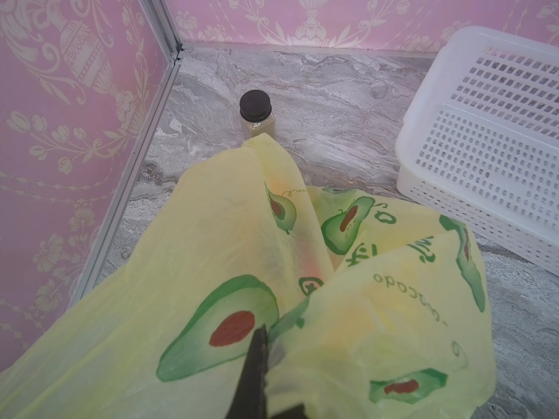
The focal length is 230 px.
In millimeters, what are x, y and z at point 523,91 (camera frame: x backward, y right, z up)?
(-366, 362, 164)

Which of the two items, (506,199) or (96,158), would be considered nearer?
(506,199)

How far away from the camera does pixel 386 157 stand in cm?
40.1

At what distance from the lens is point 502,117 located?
0.40 m

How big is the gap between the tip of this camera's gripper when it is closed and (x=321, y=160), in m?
0.34

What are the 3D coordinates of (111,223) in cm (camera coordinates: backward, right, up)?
(-37.7, -27.9, -2.1)

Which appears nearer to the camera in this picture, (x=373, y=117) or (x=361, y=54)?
(x=373, y=117)

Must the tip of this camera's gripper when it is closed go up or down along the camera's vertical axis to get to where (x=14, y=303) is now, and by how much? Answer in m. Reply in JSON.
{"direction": "down", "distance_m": 0.068}

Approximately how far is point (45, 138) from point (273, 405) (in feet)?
1.41

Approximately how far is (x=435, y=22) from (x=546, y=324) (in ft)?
1.60

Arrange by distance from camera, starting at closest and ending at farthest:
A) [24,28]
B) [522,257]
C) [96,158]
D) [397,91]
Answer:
[24,28] < [522,257] < [96,158] < [397,91]

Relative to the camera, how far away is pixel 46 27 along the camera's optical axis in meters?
0.29

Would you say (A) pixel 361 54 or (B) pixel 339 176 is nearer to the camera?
(B) pixel 339 176

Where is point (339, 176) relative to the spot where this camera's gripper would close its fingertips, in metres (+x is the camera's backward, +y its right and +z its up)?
(-0.295, 0.103, 0.101)

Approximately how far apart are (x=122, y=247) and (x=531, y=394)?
0.56m

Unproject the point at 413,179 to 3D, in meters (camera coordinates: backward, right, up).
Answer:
(-0.309, 0.170, 0.035)

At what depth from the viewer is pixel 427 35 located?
0.47 meters

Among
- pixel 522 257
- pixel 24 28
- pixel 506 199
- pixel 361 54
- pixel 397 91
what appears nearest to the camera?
pixel 24 28

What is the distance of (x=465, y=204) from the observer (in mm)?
289

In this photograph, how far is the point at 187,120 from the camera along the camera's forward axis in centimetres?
44.0

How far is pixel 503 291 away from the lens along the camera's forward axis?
1.074 feet

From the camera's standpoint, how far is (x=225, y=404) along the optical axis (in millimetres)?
115

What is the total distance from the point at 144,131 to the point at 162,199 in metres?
0.18

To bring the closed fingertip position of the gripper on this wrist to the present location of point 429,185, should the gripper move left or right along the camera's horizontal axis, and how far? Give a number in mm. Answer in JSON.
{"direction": "right", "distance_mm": 173}

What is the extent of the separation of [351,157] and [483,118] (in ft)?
0.75

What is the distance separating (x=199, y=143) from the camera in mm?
422

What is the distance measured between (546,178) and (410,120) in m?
0.26
